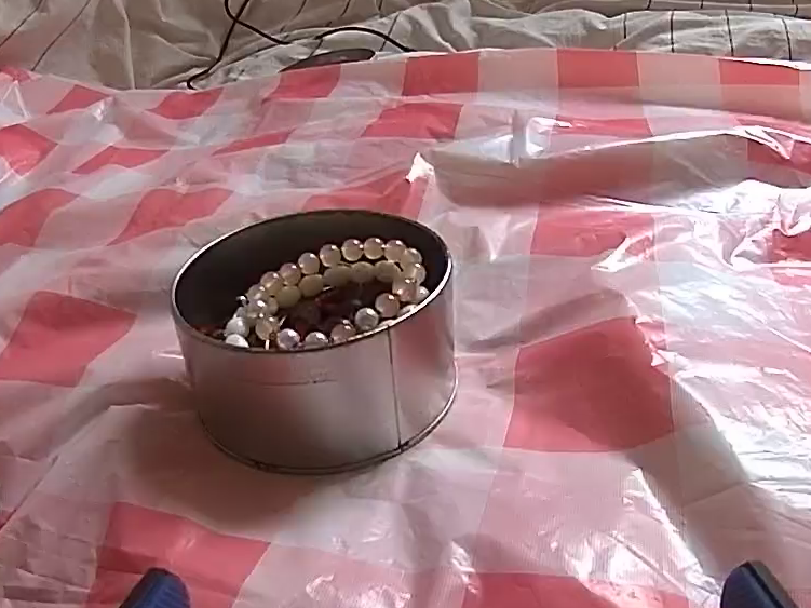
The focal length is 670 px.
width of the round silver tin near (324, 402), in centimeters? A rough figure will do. Around 9 centimeters
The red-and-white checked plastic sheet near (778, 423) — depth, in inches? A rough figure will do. Around 7 inches
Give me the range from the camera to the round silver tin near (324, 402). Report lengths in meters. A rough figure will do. Around 0.20 meters
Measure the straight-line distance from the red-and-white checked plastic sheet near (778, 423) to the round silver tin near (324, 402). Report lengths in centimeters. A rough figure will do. Around 14 centimeters
